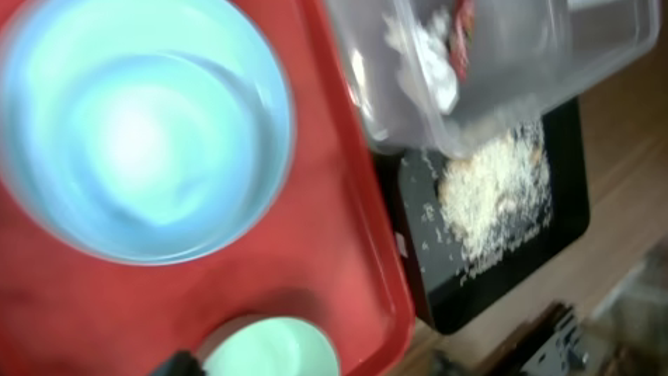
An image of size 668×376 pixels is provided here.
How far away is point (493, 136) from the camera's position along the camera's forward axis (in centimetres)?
34.2

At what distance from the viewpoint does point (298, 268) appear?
14.61 inches

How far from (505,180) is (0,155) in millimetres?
453

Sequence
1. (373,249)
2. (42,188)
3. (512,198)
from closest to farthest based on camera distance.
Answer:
(42,188), (373,249), (512,198)

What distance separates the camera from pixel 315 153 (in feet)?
1.217

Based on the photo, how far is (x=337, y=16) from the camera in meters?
0.374

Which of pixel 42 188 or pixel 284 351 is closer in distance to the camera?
pixel 42 188

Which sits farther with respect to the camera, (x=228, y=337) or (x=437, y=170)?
(x=437, y=170)

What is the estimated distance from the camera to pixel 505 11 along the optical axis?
0.484 metres

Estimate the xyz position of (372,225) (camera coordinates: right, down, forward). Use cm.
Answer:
(3.4, 3.3, 40.3)

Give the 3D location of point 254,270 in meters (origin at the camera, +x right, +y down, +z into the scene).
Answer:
(-0.062, 0.064, 0.350)

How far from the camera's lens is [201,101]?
31.5 centimetres

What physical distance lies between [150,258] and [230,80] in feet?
0.443

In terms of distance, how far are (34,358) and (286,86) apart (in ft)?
0.829

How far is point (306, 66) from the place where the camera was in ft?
1.185

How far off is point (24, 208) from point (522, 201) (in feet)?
1.566

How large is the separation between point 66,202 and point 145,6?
0.434 ft

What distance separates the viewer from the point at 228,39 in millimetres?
317

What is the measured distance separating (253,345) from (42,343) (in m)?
0.146

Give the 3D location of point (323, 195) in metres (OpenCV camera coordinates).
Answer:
(-0.009, 0.007, 0.378)

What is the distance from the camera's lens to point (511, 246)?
52.2 centimetres

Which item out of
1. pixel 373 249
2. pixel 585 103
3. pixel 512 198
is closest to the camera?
pixel 373 249

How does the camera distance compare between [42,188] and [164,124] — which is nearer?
[42,188]
